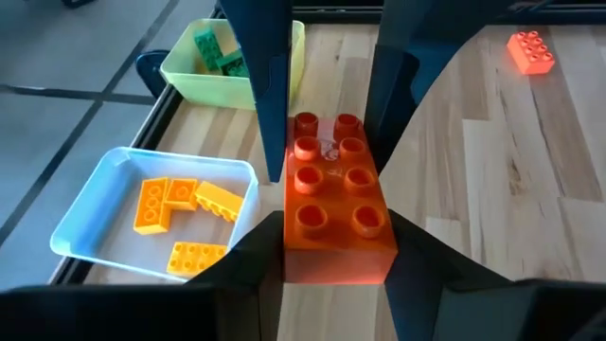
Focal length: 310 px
Operator: Would you mind estimating how wide the orange block located at (339, 241) is? Tell me briefly.
Robot: About 3.0 cm, judging by the image.
Operator: Which is nearer to us in this shot, the yellow-orange block located at (218, 200) or the orange block located at (339, 241)? Tell me briefly.
Robot: The orange block, it seems.
